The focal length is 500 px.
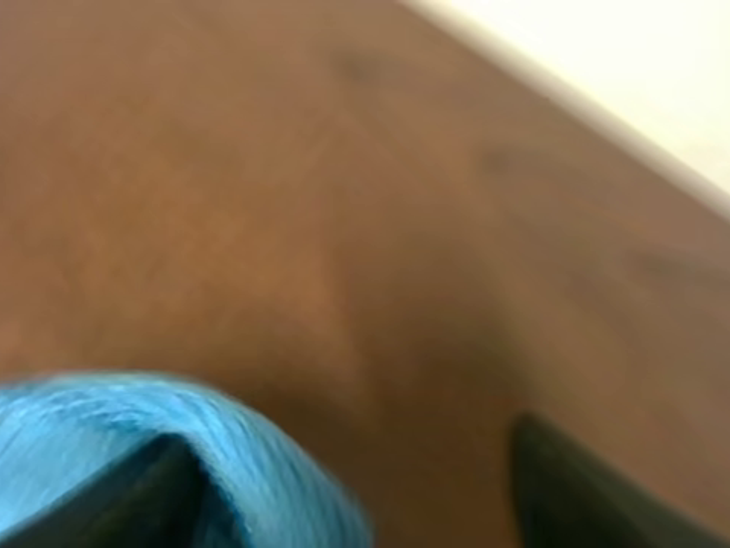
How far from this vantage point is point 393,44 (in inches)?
11.38

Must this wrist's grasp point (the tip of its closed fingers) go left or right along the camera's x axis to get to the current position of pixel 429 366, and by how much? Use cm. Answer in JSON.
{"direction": "right", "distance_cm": 2.8}

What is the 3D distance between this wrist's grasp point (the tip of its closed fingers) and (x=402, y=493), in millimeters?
81

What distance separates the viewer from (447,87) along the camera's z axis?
288 mm

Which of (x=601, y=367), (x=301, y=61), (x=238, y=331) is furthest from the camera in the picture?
(x=301, y=61)

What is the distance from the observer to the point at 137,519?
0.227 feet

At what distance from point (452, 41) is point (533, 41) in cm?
5.1

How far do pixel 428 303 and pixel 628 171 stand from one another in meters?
0.196

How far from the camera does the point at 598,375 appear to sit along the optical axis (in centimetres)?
22.3

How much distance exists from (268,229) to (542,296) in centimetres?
13.1

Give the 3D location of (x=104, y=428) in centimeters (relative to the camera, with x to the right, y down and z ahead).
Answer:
(-7.1, 4.2, 13.1)

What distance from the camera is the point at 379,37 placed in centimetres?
28.8

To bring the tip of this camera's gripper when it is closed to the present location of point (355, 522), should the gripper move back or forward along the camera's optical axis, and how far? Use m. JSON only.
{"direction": "forward", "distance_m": 0.060}

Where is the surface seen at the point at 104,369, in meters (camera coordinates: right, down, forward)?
(-0.080, 0.029, 0.149)

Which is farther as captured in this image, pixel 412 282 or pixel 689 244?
pixel 689 244

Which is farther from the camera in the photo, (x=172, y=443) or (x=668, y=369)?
(x=668, y=369)

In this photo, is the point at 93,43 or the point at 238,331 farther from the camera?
the point at 93,43

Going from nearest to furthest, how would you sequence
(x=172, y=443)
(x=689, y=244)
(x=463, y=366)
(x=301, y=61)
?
(x=172, y=443) < (x=463, y=366) < (x=301, y=61) < (x=689, y=244)

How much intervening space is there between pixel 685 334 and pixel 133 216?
0.268 m

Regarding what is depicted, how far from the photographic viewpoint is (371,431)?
171mm

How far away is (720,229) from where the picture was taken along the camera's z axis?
1.062ft

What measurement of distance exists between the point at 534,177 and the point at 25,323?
0.809 ft

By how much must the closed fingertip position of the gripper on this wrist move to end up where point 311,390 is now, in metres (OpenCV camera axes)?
(-0.016, 0.006, 0.075)

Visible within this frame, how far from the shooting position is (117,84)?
202 millimetres

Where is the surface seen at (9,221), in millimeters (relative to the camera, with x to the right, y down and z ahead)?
(-118, -17, 159)

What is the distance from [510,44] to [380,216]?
7.12 inches

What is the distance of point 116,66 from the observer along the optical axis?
20.7 centimetres
